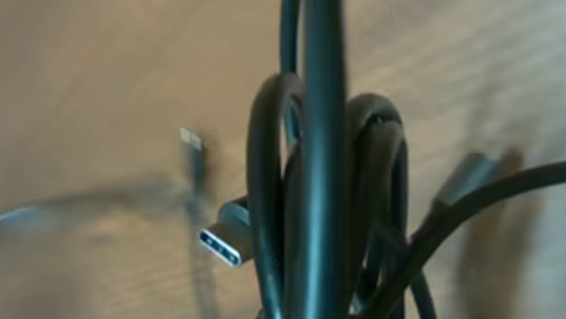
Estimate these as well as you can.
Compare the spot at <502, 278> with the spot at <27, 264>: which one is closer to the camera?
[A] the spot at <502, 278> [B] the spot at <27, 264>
[A]
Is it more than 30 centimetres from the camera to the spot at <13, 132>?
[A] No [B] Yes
[B]
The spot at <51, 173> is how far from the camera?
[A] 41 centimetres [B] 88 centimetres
[A]
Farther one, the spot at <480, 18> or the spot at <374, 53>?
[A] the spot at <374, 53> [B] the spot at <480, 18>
[A]
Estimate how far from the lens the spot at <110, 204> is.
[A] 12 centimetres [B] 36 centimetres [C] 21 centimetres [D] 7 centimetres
[B]
